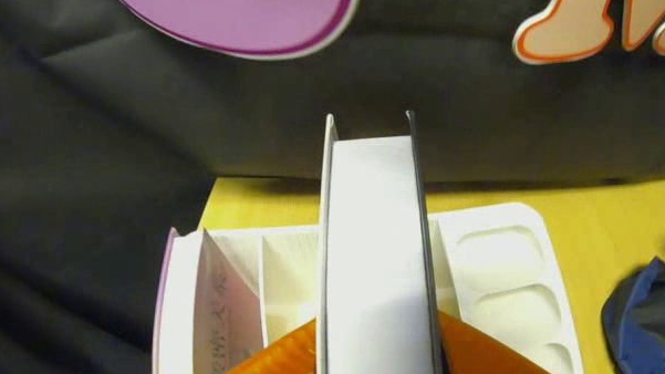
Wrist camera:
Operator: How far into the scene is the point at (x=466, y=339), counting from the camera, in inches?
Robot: The depth is 4.4 inches.
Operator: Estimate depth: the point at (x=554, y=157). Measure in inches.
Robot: Depth: 16.5 inches.
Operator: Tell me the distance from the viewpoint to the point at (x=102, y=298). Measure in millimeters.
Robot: It's 521 millimeters away.
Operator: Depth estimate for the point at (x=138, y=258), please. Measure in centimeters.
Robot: Somewhere near 54.4 centimeters.
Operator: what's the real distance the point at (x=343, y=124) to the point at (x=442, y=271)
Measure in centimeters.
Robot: roughly 19.7 centimeters
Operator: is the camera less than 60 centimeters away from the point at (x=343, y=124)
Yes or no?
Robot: Yes.
